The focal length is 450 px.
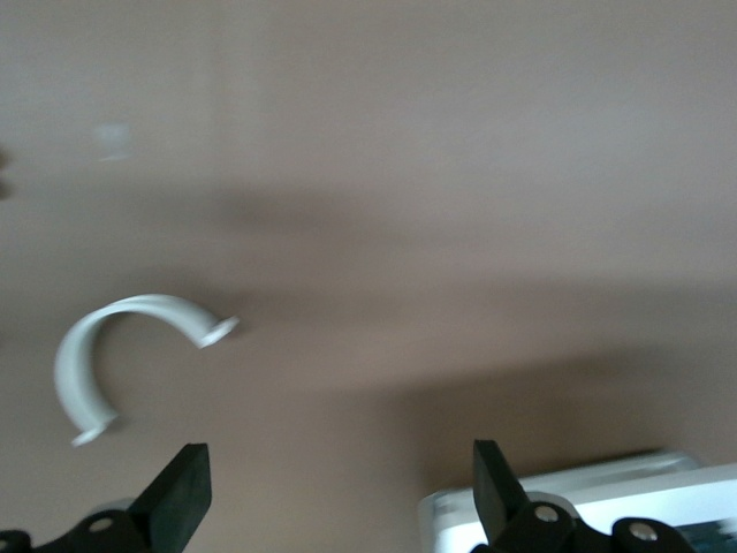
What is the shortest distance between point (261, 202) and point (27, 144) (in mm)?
212

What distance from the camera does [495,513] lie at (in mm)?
120

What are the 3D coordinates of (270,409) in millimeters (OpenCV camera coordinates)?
(-106, 132, 461)

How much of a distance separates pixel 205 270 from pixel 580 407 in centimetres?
40.0

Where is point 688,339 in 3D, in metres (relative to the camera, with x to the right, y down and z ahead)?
(0.311, 0.057, 0.435)

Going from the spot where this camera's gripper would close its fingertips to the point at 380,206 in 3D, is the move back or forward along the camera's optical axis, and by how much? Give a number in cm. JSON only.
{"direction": "forward", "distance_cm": 24.1}

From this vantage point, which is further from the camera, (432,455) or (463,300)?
(432,455)

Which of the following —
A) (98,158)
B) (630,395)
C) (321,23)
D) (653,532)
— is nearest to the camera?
(653,532)

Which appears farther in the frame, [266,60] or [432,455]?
[432,455]

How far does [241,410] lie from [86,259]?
0.209 m

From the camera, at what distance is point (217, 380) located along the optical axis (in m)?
0.452

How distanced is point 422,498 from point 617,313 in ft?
0.928

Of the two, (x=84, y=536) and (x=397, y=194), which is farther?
(x=397, y=194)

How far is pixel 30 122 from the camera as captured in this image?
0.387m

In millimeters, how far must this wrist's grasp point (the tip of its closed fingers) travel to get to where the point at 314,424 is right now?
317

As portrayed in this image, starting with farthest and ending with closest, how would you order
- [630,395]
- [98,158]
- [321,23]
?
1. [630,395]
2. [98,158]
3. [321,23]

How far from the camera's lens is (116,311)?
417 millimetres

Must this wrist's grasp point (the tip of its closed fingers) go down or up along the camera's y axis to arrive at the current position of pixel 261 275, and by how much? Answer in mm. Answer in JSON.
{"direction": "up", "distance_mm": 68}

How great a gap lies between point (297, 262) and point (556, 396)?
294 millimetres

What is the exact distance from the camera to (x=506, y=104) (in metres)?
0.382

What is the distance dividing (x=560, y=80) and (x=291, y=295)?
30.4cm

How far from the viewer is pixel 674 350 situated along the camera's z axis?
43.9 centimetres

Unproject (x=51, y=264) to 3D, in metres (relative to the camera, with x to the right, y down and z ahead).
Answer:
(-0.305, -0.016, 0.421)

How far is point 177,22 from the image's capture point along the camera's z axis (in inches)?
14.39

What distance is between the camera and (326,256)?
418mm

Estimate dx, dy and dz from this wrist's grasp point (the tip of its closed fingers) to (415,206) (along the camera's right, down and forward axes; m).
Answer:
(0.049, -0.130, 0.241)

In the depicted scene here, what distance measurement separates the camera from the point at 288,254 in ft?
1.368
